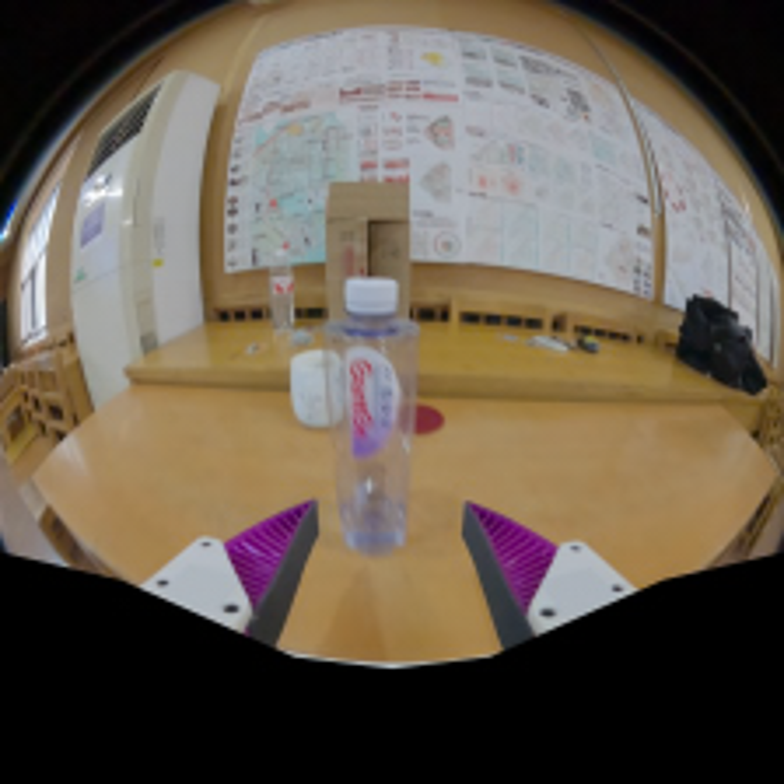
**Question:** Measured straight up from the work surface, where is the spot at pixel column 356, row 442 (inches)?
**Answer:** Its height is 5.1 inches.

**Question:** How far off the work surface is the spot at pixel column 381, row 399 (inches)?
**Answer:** Its height is 6.3 inches.

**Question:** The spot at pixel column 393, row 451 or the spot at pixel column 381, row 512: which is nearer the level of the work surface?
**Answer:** The spot at pixel column 381, row 512 is lower.

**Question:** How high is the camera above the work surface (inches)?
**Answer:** The camera is at 9.7 inches.

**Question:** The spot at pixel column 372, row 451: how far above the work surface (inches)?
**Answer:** Its height is 4.8 inches.

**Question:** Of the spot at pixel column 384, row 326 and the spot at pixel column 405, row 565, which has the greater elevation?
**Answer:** The spot at pixel column 384, row 326 is higher.

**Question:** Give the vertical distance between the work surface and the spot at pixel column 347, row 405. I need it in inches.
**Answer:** Its height is 6.1 inches.

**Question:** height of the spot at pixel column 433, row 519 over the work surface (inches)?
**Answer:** It's 0.0 inches up.

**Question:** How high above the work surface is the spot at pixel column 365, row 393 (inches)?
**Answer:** Its height is 6.5 inches.

